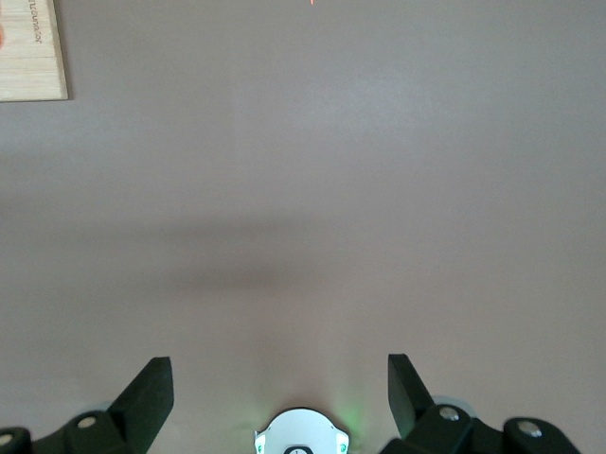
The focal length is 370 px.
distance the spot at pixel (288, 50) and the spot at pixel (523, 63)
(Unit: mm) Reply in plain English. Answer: They're about 378 millimeters apart.
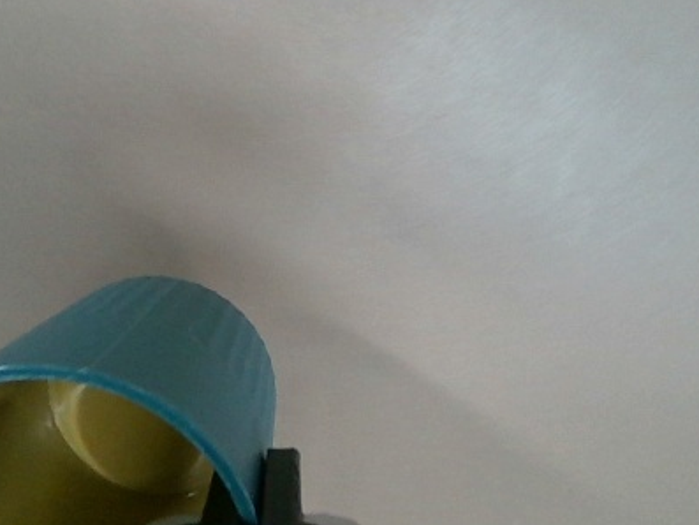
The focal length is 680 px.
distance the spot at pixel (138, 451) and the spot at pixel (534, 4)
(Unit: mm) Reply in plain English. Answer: They're about 211 millimeters apart.
